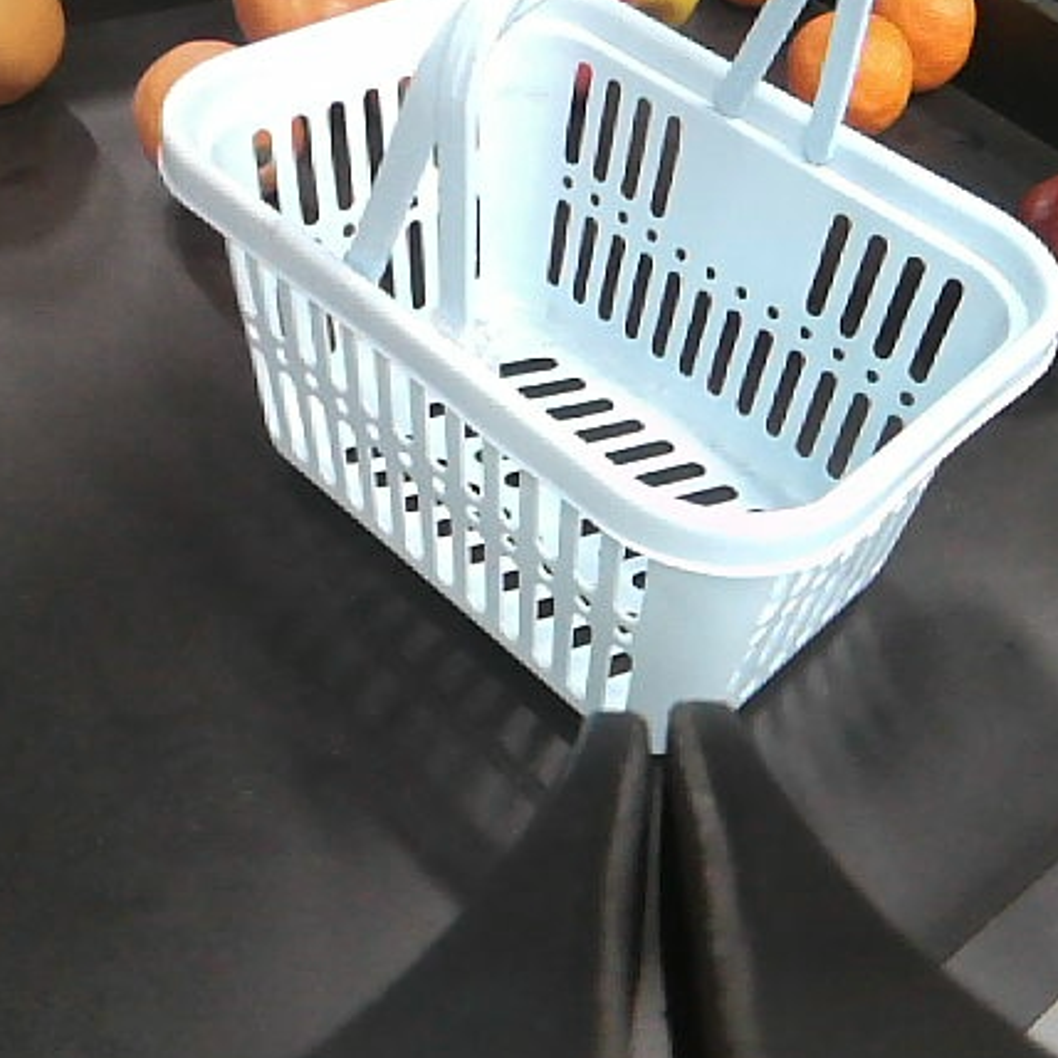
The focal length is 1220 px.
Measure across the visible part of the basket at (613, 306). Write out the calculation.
Actual size ≈ 24.2 cm
Edge pixels: (306, 472), (896, 155)
Apparent size = √((896 - 306)² + (472 - 155)²) = 670 px
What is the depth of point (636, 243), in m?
0.51
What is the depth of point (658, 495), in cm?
31.1
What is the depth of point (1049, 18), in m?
0.75
